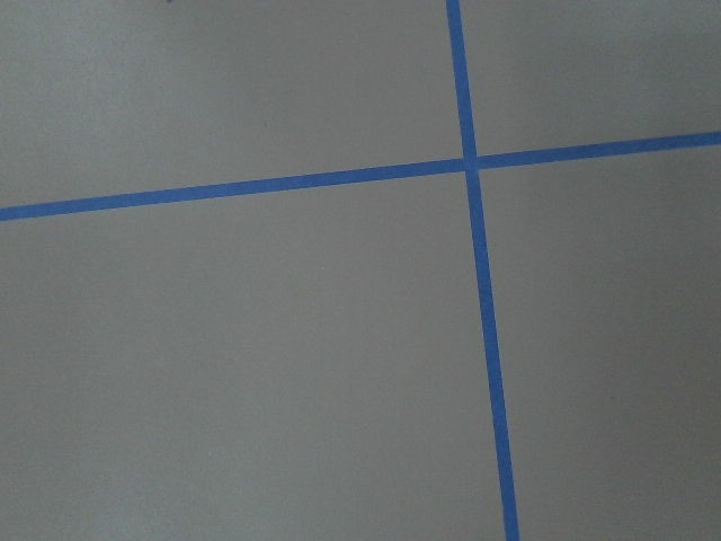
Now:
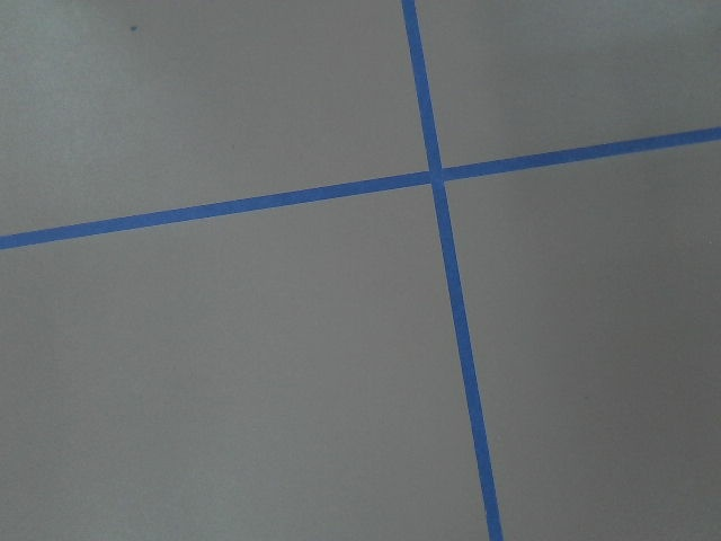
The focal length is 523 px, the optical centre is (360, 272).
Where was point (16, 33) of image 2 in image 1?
[52, 0]
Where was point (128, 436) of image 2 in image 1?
[148, 411]
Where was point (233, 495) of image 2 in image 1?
[250, 476]
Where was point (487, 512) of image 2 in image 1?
[504, 507]
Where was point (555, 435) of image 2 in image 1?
[579, 434]
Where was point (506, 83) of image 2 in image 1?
[547, 72]
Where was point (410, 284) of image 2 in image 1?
[438, 273]
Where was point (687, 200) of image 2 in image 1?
out of view
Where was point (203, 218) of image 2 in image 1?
[232, 196]
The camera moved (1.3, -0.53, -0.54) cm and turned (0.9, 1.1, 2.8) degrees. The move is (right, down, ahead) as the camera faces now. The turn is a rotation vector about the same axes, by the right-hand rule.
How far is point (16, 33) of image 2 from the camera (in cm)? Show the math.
Same point in image 1: (52, 0)
Lens distortion: small
Without the rotation = (52, 0) rotated by (-0.9, -1.1, -2.8) degrees = (28, 23)
Shift in x = 28 - 16 = 12 px
Pixels from centre = 28 - 360 = -332 px
Depth = (focal length · move right - pixels from centre · move ahead) / shift = (523 · 1.3 - (-332) · (-0.54)) / 12 = (679.9 - 179.28) / 12 = 500.62 / 12 = 41.7 cm
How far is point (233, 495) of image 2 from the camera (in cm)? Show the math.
Same point in image 1: (250, 476)
Lens distortion: small
Without the rotation = (250, 476) rotated by (-0.9, -1.1, -2.8) degrees = (249, 492)
Shift in x = 249 - 233 = 16 px
Pixels from centre = 249 - 360 = -111 px
Depth = (focal length · move right - pixels from centre · move ahead) / shift = (523 · 1.3 - (-111) · (-0.54)) / 16 = (679.9 - 59.94) / 16 = 619.96 / 16 = 38.7 cm
